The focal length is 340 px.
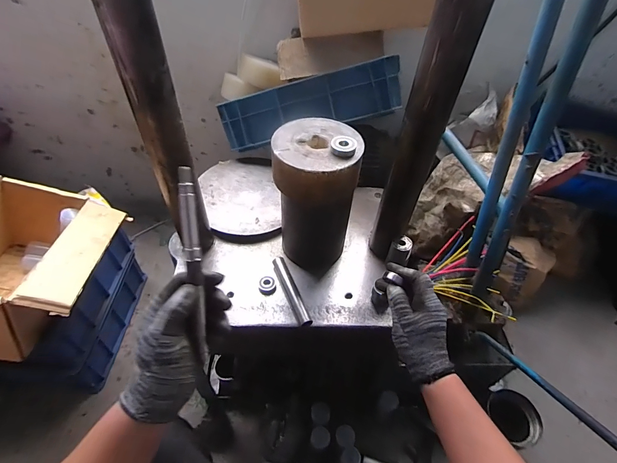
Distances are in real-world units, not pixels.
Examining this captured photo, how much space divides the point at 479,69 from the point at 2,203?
1364 mm

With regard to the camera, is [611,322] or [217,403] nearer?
[217,403]

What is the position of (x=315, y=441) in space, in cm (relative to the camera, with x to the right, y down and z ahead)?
(1.7, 47.4, 77.1)

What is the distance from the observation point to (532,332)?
42.72 inches

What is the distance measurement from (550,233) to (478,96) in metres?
0.497

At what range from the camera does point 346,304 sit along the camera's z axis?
2.117 feet

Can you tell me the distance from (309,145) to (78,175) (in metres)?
1.090

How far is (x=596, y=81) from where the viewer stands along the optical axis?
1.088 meters

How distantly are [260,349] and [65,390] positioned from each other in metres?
0.570

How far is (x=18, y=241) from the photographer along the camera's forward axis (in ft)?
2.784

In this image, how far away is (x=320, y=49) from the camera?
78.5cm

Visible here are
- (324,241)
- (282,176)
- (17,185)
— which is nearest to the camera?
(282,176)

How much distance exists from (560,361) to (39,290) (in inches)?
59.07

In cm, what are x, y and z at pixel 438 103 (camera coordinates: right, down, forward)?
(18.2, -17.9, 47.8)

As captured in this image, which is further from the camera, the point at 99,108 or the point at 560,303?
the point at 560,303

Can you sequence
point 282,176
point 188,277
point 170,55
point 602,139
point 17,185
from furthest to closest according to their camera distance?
1. point 602,139
2. point 170,55
3. point 17,185
4. point 282,176
5. point 188,277

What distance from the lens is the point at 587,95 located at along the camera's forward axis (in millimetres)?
1127

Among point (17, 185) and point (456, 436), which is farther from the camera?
point (17, 185)

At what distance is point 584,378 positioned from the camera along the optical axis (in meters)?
1.097

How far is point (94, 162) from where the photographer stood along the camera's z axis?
1.217m

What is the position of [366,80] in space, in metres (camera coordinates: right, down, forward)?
(0.129, -0.335, 0.756)

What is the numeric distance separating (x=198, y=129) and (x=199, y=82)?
6.59 inches

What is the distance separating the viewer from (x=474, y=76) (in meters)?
1.110
